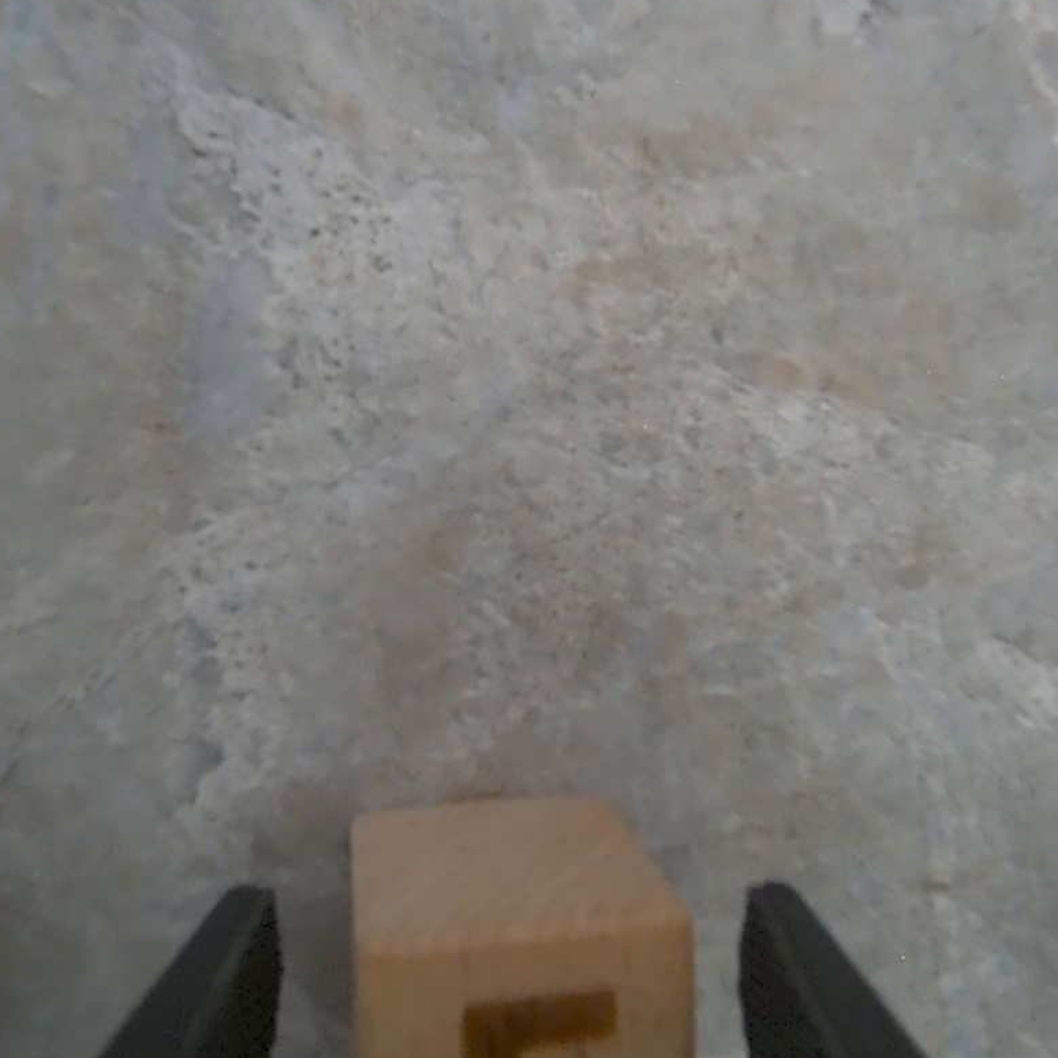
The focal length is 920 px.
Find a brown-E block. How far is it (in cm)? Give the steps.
Location: (520, 922)
Opposite edges: (355, 1000), (694, 1000)
Apparent size = 694 - 355 = 339 px
True size ~ 2.9 cm
Depth = focal length * true size / apparent size = 920 * 2.9 / 339 = 7.9 cm
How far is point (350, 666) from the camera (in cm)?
10.6
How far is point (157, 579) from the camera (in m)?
0.10
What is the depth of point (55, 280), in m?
0.10
